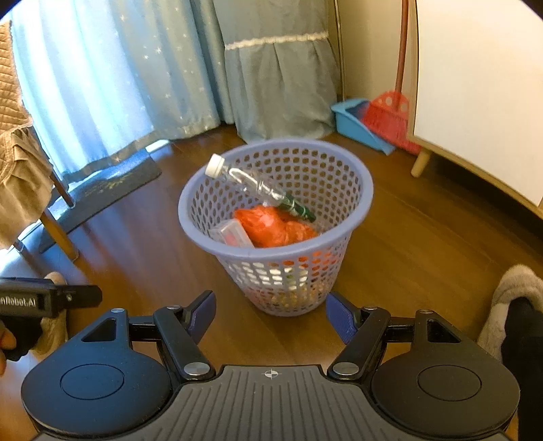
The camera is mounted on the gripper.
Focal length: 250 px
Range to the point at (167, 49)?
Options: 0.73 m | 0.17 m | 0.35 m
0.73 m
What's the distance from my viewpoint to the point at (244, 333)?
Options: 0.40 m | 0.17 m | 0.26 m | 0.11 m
0.40 m
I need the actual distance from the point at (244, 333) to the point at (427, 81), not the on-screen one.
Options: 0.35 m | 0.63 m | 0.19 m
0.63 m
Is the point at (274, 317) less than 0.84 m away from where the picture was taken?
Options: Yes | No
Yes
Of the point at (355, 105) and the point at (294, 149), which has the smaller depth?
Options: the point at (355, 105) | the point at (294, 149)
the point at (294, 149)
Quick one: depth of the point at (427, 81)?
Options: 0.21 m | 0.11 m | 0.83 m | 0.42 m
0.42 m
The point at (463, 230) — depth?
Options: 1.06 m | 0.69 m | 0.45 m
0.45 m
